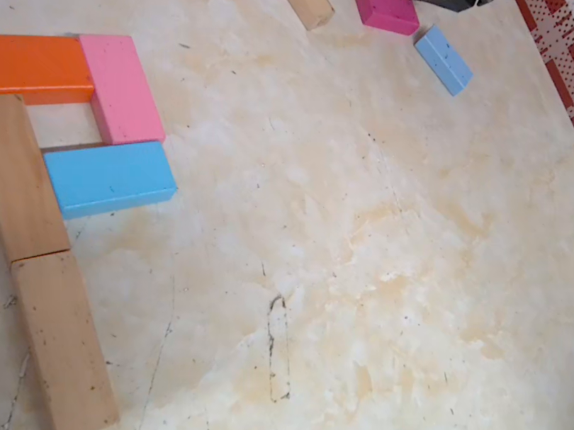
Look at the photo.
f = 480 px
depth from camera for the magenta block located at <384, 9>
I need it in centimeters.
~41.8 cm
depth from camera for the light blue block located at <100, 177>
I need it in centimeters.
~23.5 cm
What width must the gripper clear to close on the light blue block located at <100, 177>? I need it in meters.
~0.031 m
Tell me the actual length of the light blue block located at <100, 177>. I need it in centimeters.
~5.6 cm
